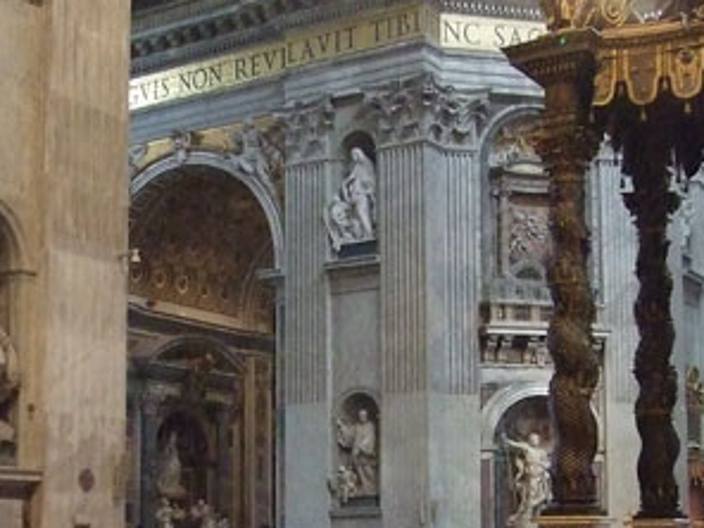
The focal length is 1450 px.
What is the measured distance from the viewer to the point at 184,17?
30.1 m

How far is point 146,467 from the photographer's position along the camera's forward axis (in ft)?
94.1

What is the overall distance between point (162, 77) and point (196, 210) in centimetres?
281

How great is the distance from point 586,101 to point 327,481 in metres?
11.2

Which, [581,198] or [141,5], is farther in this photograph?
[141,5]

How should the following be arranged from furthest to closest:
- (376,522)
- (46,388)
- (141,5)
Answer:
(141,5), (376,522), (46,388)

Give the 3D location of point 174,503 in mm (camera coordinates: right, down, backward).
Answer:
(-3595, 4843, -29225)

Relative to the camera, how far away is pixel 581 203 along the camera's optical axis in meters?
16.4

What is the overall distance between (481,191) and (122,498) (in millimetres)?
11912

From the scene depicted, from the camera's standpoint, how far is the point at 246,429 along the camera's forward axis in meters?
31.2

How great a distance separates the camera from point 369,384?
26054 mm

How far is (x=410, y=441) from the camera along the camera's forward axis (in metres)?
25.1

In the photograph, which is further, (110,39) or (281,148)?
(281,148)

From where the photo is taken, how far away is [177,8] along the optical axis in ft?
100

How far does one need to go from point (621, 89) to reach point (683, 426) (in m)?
12.5

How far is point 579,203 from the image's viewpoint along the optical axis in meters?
16.4

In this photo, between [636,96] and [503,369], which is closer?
[636,96]

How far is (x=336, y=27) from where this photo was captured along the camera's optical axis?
90.8ft

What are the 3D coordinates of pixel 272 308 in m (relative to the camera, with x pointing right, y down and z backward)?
(-1.77, 0.99, -32.49)

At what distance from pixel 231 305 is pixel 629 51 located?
16660 mm

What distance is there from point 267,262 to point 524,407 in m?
8.05

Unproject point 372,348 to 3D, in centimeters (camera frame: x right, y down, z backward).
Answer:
(37, 153, -2619)

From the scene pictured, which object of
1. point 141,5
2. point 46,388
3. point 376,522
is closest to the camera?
point 46,388
